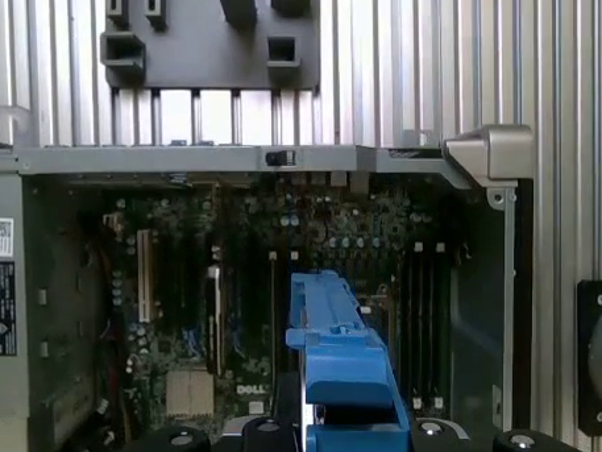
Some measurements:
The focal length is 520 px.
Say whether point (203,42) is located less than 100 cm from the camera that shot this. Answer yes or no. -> yes
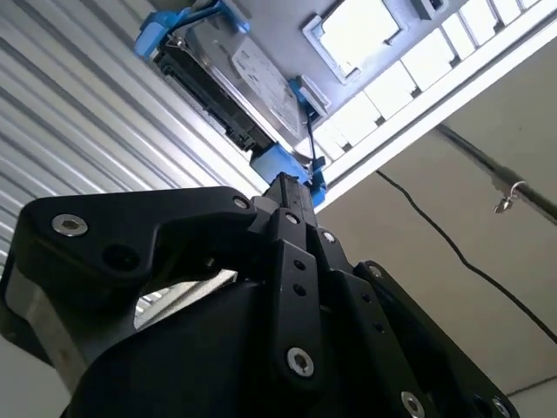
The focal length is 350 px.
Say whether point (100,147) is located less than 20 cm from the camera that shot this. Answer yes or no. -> no
